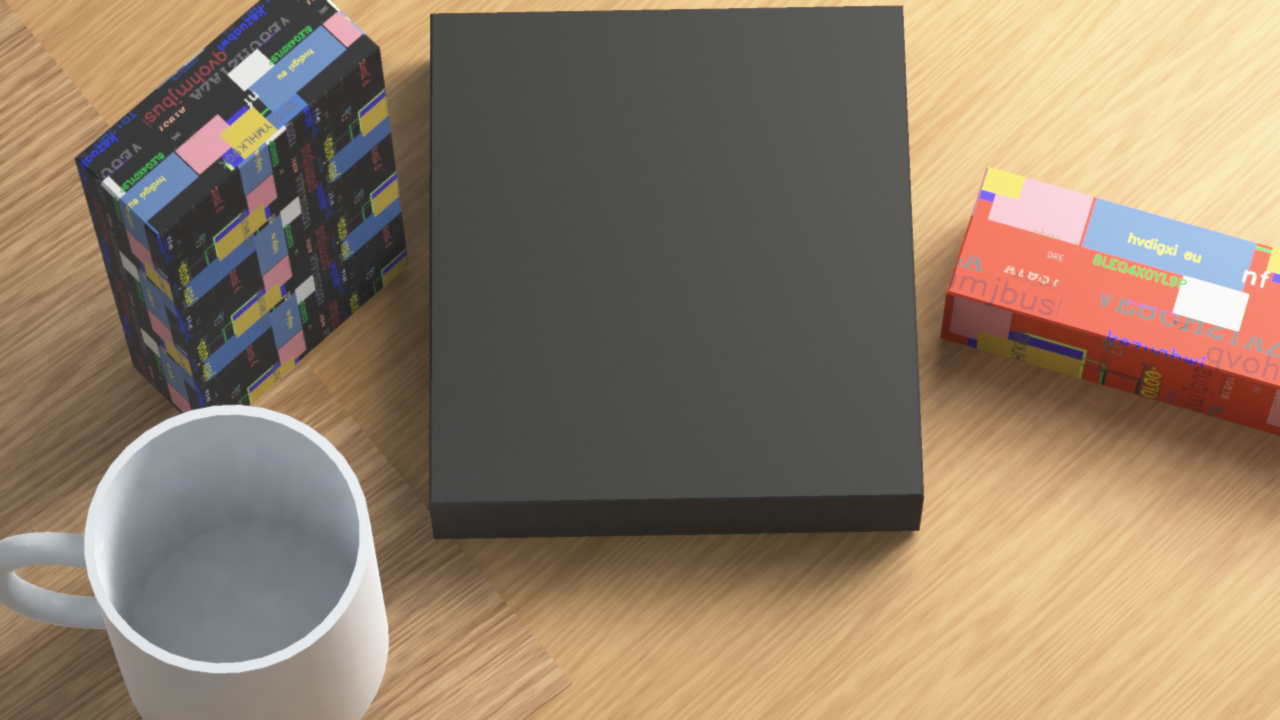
As far as I can tell, the box located at (248, 203) is 4.4 ft from the camera.
The depth at the mug located at (224, 572) is 4.7 ft.
The spot at (970, 340) has a depth from the camera of 4.8 ft.
The Euclidean distance from the mug located at (224, 572) to the spot at (705, 36) measures 0.8 ft.
The distance between the lens and the spot at (705, 36) is 4.9 ft.
The depth of the spot at (989, 49) is 5.0 ft.
